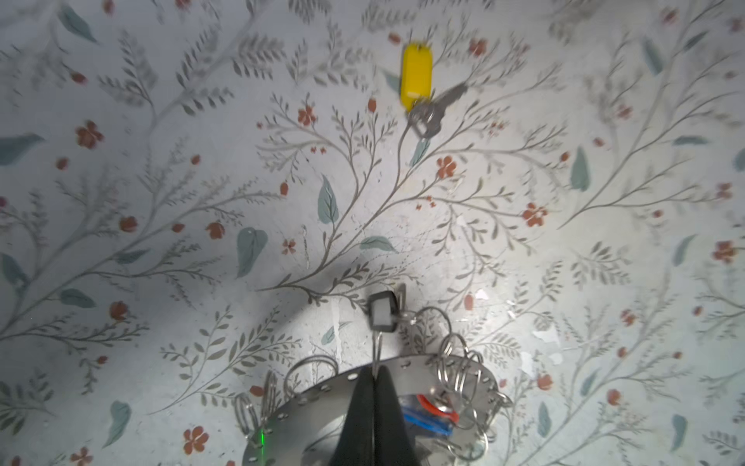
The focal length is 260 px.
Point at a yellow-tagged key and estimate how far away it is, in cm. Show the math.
Location: (417, 54)
Edge pixels: (415, 102), (418, 44)
Size in pixels = √((418 - 415)² + (102 - 44)²) = 58 px
Actual size ≈ 4.0 cm
Depth = focal length × actual size / size in pixels = 260 × 4.0 / 58 = 17.9 cm
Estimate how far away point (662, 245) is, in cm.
20.6
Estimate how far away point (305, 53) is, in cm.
18.8
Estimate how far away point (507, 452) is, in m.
0.190
